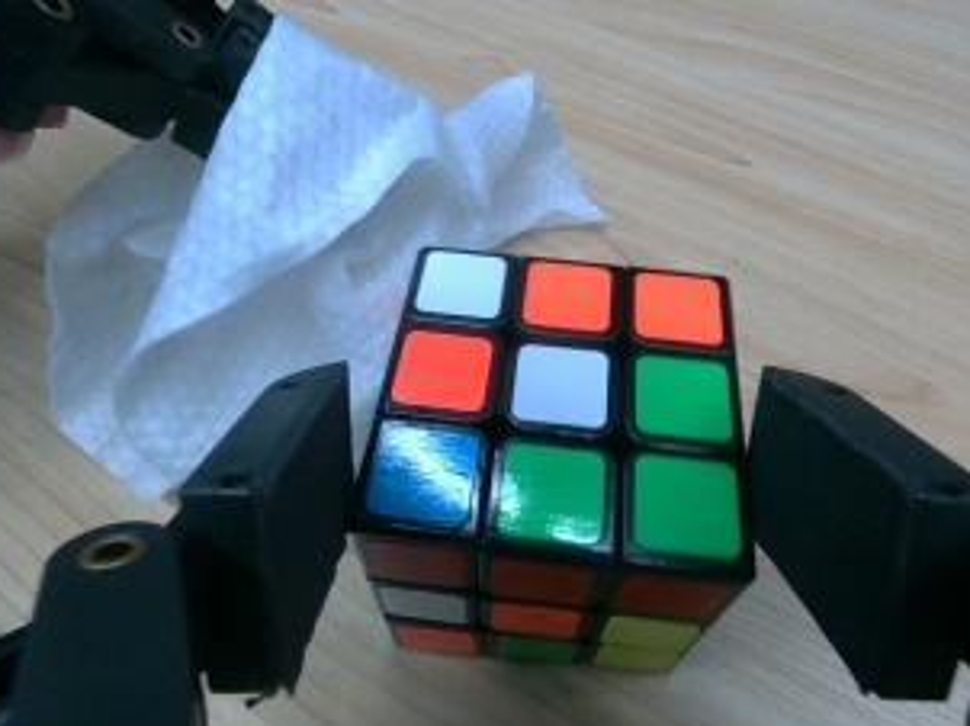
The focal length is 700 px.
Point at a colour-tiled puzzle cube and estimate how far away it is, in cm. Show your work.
Pixel: (554, 512)
Edge pixels: (371, 444), (742, 478)
Size in the image = sqrt((742 - 371)^2 + (478 - 444)^2) = 373 px
Physical size ≈ 4.6 cm
Depth = focal length * physical size / size in the image = 700 * 4.6 / 373 = 8.6 cm
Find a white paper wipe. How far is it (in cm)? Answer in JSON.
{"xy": [229, 265], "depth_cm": 11.4}
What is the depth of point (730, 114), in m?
0.243
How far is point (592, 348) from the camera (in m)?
0.095
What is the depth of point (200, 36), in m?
0.113
